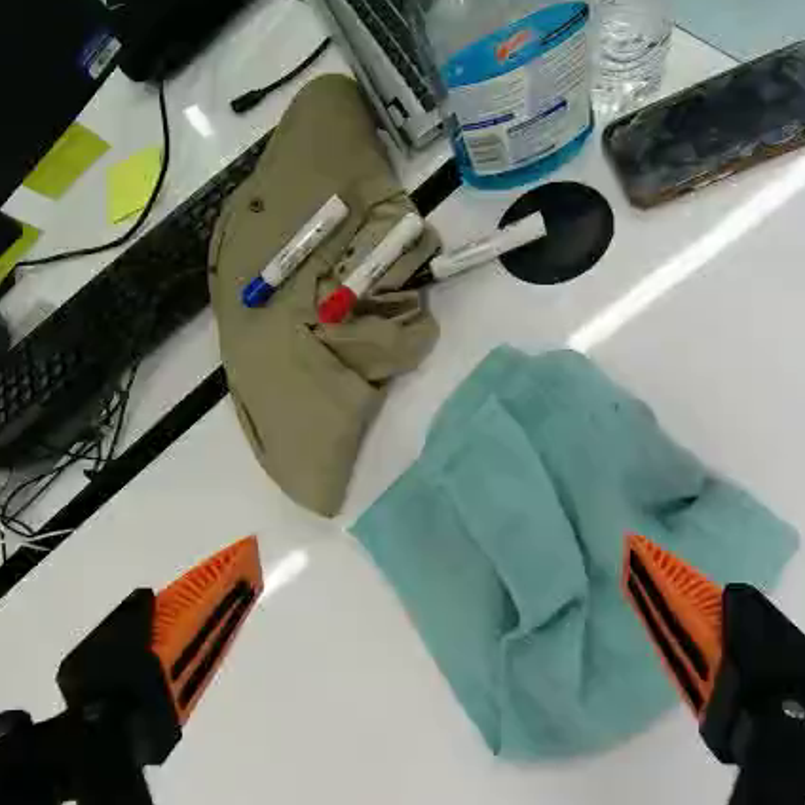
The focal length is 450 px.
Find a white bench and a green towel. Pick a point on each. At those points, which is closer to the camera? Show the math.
White bench: pixel (325, 792), depth ≈ 31.9 cm
Green towel: pixel (542, 564), depth ≈ 26.3 cm
Comparison: 26.3 < 31.9
Closer: green towel
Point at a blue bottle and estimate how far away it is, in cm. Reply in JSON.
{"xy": [517, 97], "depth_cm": 30.1}
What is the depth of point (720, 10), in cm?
125.2
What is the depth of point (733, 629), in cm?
11.6
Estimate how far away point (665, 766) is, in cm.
26.1
